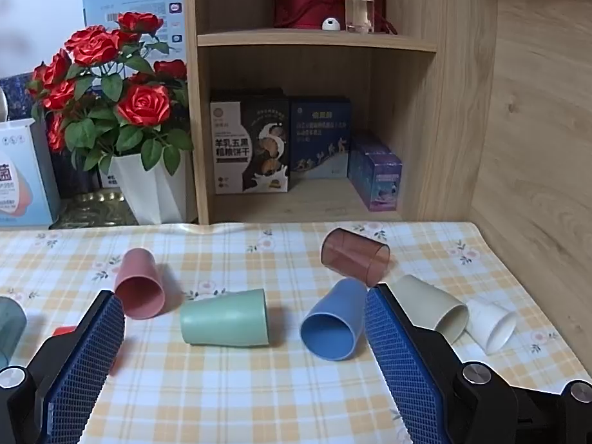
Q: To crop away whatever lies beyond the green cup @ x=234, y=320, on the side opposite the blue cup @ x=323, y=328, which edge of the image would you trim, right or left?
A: left
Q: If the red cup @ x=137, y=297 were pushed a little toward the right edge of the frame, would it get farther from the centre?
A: no
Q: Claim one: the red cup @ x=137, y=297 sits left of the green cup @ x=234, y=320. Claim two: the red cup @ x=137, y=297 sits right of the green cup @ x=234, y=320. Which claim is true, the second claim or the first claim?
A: the first claim
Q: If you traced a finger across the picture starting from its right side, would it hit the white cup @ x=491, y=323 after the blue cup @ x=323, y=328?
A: no
